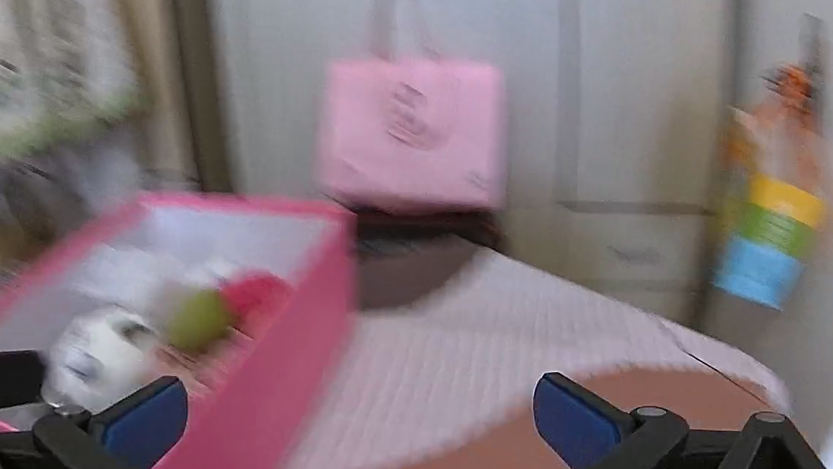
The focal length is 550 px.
Without touching the camera, which way should the green soft ball at x=203, y=320 be moved sideways so that it's centred horizontally in the frame? Answer: right
Is the green soft ball at x=203, y=320 wider than 5 cm across? Reply YES or NO. Answer: NO
what move in the camera's directions, left/right, up/down and forward/back, gets the white plush toy at x=102, y=355 to where the green soft ball at x=203, y=320 is? Answer: right by 7.2 cm; up by 2.5 cm; forward by 1.7 cm
